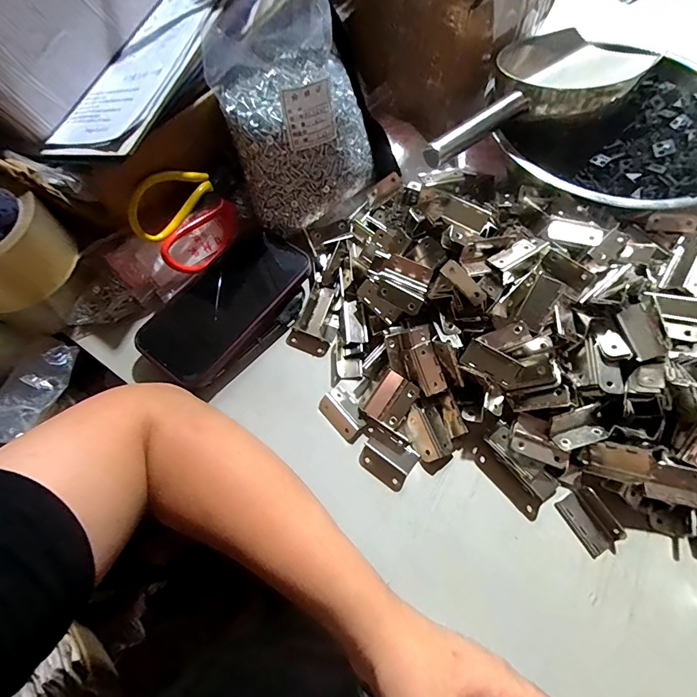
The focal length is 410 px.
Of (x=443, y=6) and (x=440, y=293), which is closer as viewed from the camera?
(x=440, y=293)

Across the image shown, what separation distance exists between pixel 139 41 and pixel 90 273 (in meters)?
0.210

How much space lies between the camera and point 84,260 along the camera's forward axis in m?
0.366

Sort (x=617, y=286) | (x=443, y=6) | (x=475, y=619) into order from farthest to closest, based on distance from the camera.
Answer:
(x=443, y=6), (x=617, y=286), (x=475, y=619)

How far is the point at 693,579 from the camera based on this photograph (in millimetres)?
292

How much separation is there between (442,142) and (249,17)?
0.653ft

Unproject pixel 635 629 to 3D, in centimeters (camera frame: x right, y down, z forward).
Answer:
(19.3, 18.9, 28.1)

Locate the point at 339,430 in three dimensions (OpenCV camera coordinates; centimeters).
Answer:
(-0.8, 6.8, 33.9)

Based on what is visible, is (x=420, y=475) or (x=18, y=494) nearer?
(x=18, y=494)

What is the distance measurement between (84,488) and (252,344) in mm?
170

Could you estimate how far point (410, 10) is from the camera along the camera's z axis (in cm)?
38.4

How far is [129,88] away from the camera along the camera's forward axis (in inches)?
12.67

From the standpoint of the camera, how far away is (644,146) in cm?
37.2

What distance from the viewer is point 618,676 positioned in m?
0.274

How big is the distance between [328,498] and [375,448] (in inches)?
2.14

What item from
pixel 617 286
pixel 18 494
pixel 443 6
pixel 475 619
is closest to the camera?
pixel 18 494

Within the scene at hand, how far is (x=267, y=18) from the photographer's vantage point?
35.5 cm

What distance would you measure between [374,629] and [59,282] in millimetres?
352

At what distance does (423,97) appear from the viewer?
1.457 feet

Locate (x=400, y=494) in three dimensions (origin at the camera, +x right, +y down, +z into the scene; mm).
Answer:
(40, 113, 320)

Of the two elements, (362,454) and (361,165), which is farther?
(361,165)

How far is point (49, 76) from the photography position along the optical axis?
0.343 metres

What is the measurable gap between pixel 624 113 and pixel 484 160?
0.126 metres
